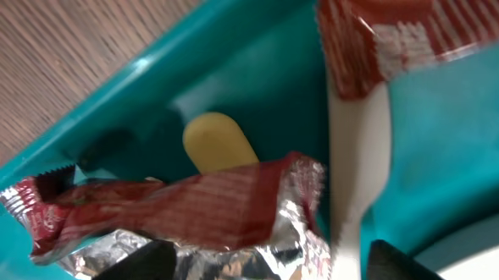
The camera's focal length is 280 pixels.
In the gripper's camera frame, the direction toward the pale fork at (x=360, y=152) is up.
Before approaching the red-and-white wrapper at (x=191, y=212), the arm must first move 1.1 inches left and 0.5 inches up.
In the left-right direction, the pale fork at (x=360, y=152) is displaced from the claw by 1.3 inches right.
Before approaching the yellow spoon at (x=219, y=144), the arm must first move 0.7 inches left and 1.2 inches up.
